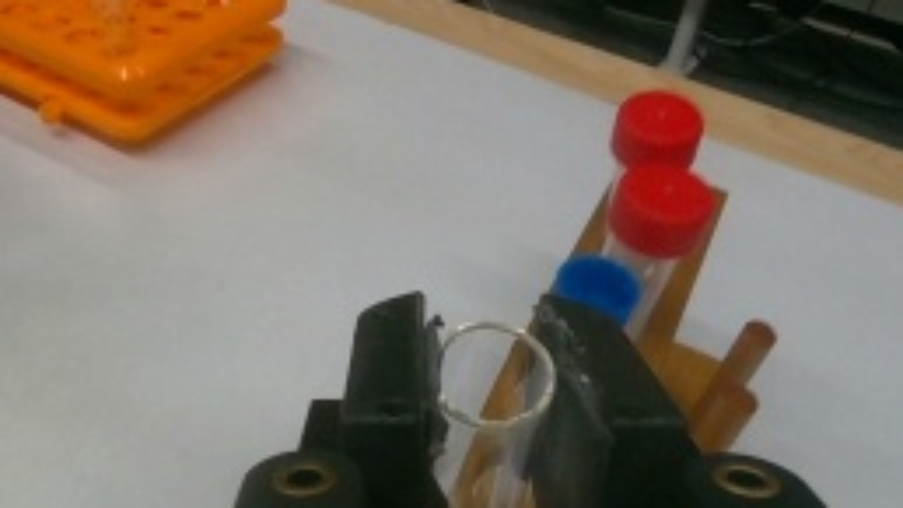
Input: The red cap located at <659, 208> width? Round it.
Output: Maybe 2 centimeters.
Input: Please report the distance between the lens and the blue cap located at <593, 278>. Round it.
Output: Looks like 15 centimeters.
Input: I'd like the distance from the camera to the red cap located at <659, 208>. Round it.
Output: Maybe 16 centimeters.
